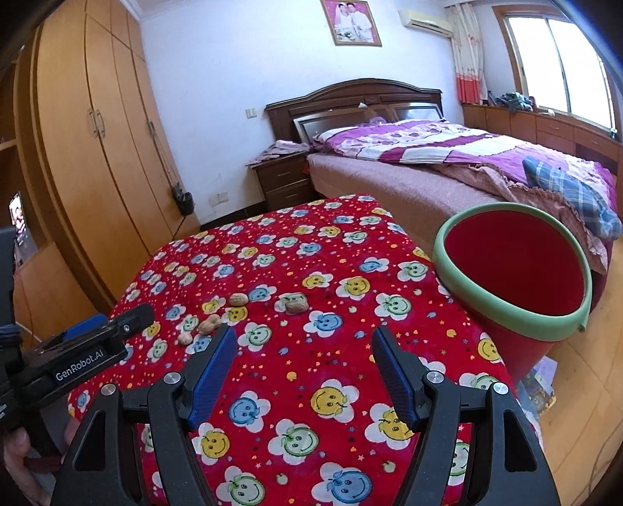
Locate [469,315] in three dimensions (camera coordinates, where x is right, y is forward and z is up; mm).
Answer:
(156, 189, -47)

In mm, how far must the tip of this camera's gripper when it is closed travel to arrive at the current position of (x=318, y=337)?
102

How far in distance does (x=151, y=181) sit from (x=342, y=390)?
4.863 feet

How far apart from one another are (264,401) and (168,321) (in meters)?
0.21

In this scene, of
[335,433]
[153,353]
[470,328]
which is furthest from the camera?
[153,353]

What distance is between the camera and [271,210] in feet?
6.21

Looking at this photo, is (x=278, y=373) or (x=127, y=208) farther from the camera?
(x=127, y=208)

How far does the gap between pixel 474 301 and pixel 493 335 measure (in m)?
0.04

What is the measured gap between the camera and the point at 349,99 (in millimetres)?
1877

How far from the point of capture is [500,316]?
0.526ft

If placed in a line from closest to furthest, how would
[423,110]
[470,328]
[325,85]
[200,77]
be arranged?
1. [470,328]
2. [200,77]
3. [325,85]
4. [423,110]

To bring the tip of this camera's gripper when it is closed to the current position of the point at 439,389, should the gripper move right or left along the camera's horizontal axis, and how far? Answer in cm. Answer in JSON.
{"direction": "right", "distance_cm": 4.4}

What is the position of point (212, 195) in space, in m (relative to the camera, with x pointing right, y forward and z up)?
(-0.851, 1.997, 0.639)

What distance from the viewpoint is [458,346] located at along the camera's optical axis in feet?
0.55

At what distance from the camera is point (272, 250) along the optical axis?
15.79 inches

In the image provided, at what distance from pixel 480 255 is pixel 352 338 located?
0.950 ft

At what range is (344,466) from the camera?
4.72 inches

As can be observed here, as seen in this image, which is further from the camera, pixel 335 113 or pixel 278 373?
pixel 335 113

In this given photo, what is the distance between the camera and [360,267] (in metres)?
0.30

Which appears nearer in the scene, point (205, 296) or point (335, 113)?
point (205, 296)

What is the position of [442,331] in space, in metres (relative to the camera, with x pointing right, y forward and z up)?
(0.123, 0.187, -0.059)

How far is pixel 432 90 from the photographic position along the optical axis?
198.9cm

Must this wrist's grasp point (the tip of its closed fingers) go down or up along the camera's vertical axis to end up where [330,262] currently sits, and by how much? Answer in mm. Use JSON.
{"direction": "up", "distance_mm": 42}

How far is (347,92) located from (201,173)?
5.105ft

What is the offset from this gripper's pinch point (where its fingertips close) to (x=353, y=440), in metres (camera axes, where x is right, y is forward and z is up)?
(0.032, 0.006, -0.087)

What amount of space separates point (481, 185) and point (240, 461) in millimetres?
910

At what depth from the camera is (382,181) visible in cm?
96.4
